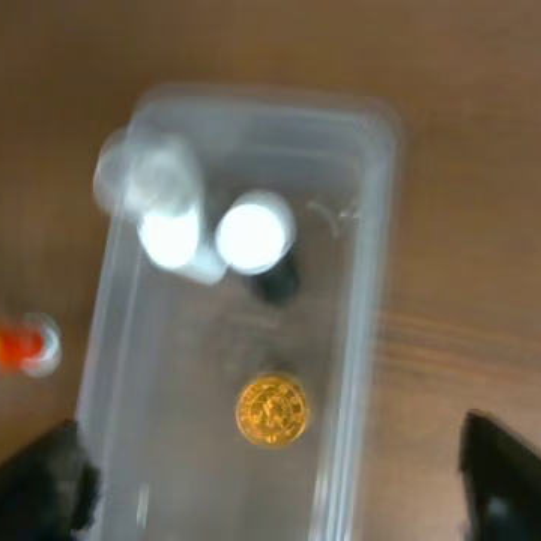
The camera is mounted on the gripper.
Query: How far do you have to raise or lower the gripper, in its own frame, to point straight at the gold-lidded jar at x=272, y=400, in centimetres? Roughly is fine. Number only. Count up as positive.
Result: -11
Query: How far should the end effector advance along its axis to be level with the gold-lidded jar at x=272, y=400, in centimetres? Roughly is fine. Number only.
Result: 14
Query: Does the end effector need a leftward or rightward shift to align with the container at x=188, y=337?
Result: left
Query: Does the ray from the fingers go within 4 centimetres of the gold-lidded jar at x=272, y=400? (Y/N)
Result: N
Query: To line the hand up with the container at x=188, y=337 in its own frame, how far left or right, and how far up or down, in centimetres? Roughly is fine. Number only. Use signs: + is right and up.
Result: [-5, -11]
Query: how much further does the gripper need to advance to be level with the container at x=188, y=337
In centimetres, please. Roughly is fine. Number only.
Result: 21
